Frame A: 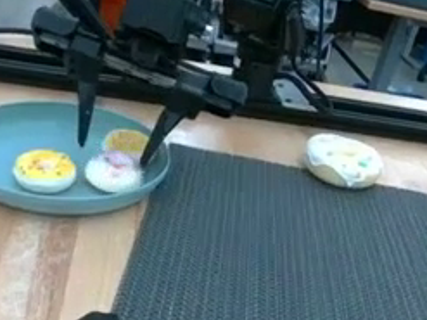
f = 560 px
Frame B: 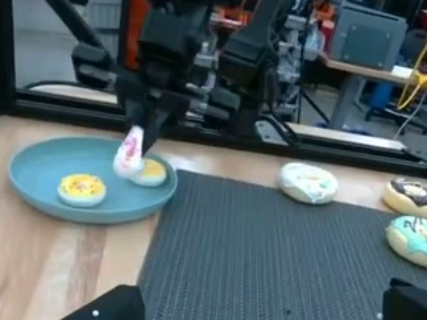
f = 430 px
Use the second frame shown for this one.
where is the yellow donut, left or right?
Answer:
left
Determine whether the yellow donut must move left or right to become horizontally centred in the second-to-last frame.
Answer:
right
